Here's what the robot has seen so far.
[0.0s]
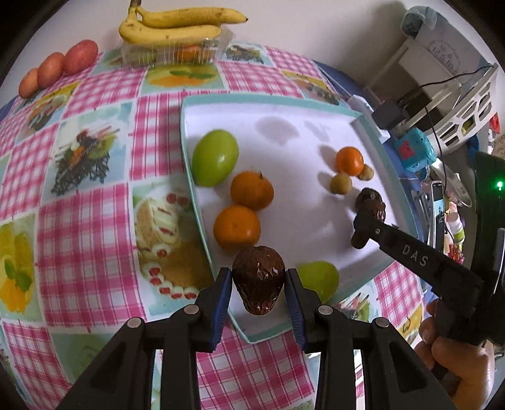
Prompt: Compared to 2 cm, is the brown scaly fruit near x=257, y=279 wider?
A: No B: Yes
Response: B

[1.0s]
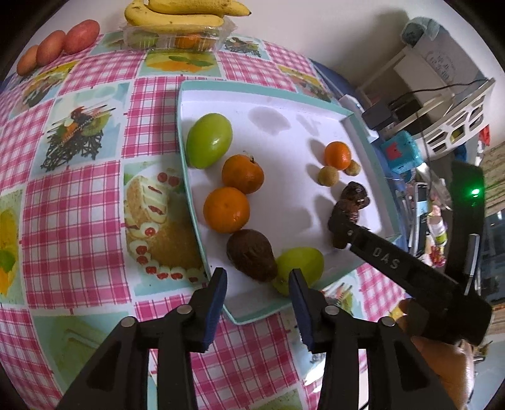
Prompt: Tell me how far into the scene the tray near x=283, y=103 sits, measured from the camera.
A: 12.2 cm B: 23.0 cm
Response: B

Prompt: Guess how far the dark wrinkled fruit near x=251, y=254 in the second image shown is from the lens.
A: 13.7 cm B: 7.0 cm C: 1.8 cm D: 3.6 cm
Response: A

